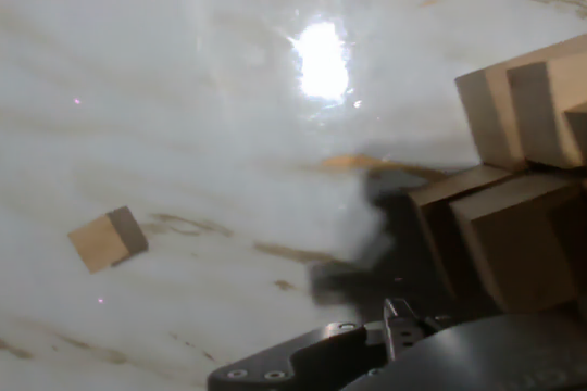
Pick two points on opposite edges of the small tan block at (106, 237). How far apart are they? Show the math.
Physical size ≈ 3.0 cm
Edge pixels: (97, 218), (118, 261)
Size in pixels = √((118 - 97)² + (261 - 218)²) = 48 px
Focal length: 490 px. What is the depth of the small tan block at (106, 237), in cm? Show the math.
Distance from the camera = focal length × physical size / size in pixels = 490 × 3.0 / 48 = 30.6 cm
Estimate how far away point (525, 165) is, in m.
0.261
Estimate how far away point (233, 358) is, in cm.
35.1
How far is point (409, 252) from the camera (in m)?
0.333
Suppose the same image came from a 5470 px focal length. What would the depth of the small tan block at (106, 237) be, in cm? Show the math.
Distance from the camera = focal length × physical size / size in pixels = 5470 × 3.0 / 48 = 341.9 cm
